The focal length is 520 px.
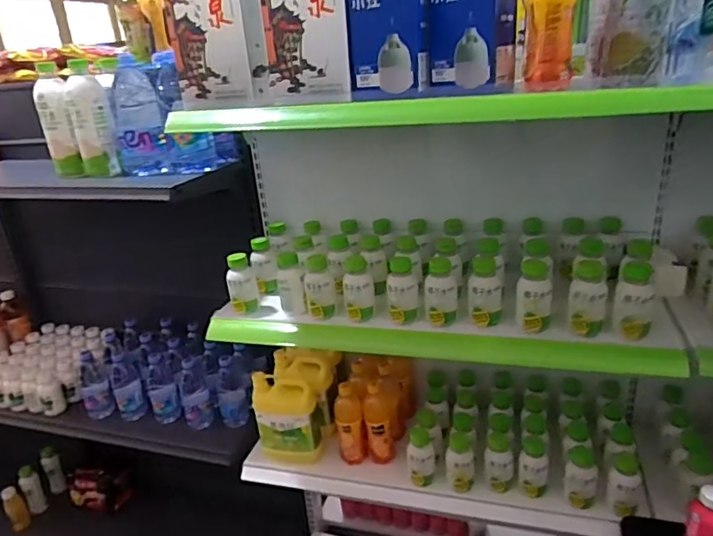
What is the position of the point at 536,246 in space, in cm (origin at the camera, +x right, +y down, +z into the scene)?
(36.3, -4.3, 104.6)

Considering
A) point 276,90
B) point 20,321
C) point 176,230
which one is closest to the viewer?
point 276,90

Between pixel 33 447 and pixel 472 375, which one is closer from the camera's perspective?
pixel 472 375

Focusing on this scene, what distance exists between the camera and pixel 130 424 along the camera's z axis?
1511 mm

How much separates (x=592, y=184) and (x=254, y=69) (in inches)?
33.45

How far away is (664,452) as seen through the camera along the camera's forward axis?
3.752 ft

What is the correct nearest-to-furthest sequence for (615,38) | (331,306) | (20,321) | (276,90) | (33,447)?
(615,38)
(276,90)
(331,306)
(20,321)
(33,447)

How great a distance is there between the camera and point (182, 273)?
1546mm

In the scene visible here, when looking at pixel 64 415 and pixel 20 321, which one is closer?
pixel 64 415

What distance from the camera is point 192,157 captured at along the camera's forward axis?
1168 mm

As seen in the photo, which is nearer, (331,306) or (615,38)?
(615,38)

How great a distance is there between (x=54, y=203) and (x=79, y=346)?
45.9 cm

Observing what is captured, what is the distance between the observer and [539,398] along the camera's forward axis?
4.095ft

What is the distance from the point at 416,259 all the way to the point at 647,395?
70.6 cm

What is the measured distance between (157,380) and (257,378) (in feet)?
1.231

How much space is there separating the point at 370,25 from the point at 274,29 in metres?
0.163

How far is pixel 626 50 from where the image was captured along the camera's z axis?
75.9 centimetres

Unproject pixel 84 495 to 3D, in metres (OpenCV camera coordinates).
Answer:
(-1.004, 0.840, 1.909)

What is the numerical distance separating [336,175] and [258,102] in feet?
1.263

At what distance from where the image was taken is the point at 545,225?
116.0 cm

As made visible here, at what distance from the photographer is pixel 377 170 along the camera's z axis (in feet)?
4.199

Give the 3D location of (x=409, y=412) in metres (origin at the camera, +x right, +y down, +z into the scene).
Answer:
(0.142, 0.391, 1.397)

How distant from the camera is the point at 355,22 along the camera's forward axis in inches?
32.44
